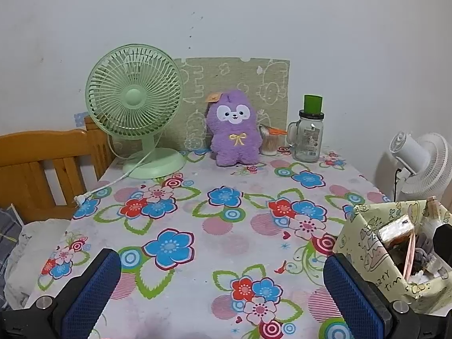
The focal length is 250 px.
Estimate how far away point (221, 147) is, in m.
0.64
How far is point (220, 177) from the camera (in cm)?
59.2
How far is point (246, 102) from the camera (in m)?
0.67
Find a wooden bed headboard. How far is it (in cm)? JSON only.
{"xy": [20, 162], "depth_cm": 66.5}
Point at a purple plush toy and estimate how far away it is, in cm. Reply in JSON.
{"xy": [236, 141], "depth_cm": 62.8}
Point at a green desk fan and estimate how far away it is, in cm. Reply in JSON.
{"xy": [135, 85], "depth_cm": 45.0}
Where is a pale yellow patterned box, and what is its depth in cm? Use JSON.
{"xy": [358, 241], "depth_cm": 26.5}
